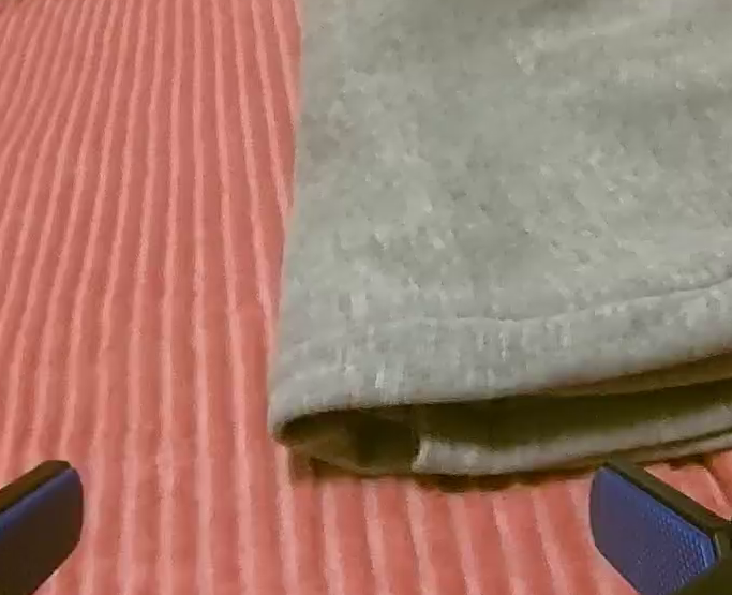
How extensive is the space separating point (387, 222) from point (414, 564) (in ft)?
0.36

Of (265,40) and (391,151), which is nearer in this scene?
(391,151)

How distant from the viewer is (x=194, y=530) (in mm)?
221

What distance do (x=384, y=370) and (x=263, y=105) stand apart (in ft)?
0.65

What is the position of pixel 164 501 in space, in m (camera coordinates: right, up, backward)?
(-0.060, -0.062, -0.229)

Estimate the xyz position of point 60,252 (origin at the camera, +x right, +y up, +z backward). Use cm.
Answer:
(-12.8, 1.8, -31.8)

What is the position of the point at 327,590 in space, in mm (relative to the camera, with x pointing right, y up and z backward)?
(-10, -80, -207)

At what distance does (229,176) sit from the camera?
1.112 ft

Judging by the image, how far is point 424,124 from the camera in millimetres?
306

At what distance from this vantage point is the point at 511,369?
0.696 ft

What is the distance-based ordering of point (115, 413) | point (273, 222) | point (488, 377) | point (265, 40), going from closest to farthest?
point (488, 377), point (115, 413), point (273, 222), point (265, 40)

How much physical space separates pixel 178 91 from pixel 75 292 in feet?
0.47

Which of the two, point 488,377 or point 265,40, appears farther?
point 265,40

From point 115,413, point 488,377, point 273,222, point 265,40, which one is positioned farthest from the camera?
point 265,40

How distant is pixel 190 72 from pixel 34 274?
15.2 cm

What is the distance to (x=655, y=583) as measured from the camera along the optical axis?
0.11m

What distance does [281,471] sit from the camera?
23.6 cm

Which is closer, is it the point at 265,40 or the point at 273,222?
the point at 273,222

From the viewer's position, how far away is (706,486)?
0.22 m

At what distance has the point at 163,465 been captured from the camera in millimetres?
238

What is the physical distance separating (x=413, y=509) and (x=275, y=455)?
0.05m

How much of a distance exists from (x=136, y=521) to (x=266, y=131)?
199mm

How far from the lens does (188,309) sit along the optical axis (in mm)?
285
